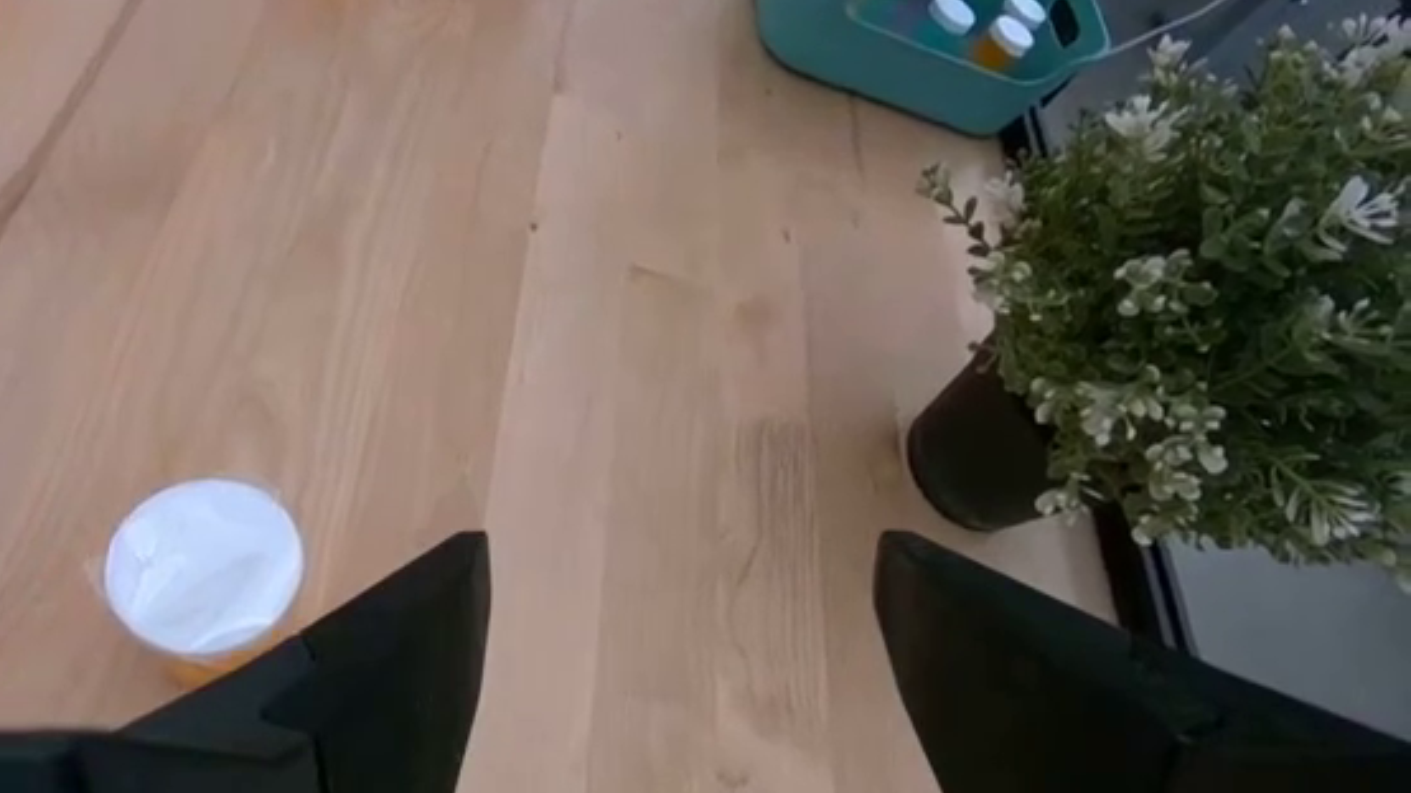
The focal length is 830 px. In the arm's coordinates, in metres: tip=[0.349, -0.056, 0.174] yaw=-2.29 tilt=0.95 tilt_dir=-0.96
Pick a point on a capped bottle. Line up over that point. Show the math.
Capped bottle: pixel (204, 570)
Going straight down, the gripper lands at: (452, 769)
Error right in the picture ≈ -0.075 m
Error up in the picture ≈ 0.033 m
Picture right, in the arm's axes = (cos(yaw), sin(yaw)) = (cos(-2.29), sin(-2.29)) = (-0.659, -0.752)
Picture up, in the arm's axes = (-sin(yaw), cos(yaw)) = (0.752, -0.659)
Move = error right × picture right + error up × picture up = -0.075 × (-0.659, -0.752) + 0.033 × (0.752, -0.659) = (0.074, 0.035) m
New position = tip + move = (0.349, -0.056) + (0.074, 0.035) = (0.423, -0.021) m
Distance to move = √(0.074² + 0.035²) = 0.082 m
Lined up before the move (within 0.02 m)? 0.082 ≥ 0.02, so no
